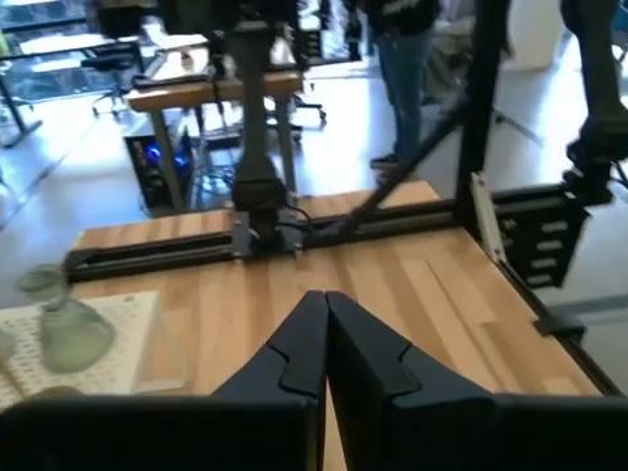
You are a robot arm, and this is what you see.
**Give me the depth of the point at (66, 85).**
4.44 m.

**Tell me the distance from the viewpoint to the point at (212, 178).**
2.70 m.

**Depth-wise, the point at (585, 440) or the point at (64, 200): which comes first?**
The point at (585, 440).

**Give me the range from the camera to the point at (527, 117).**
3.59 m.

